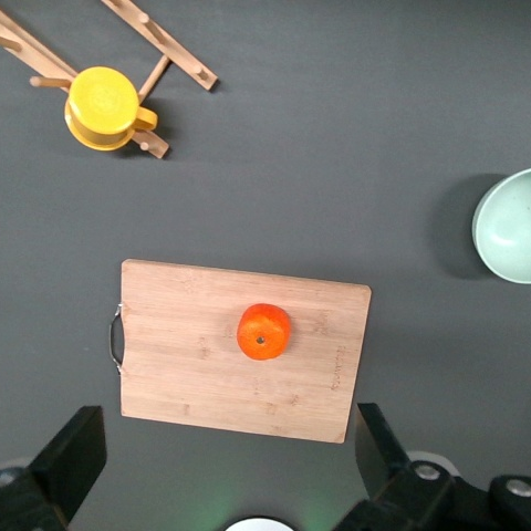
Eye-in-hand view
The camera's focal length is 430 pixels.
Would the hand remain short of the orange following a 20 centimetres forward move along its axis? Yes
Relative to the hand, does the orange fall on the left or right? Right
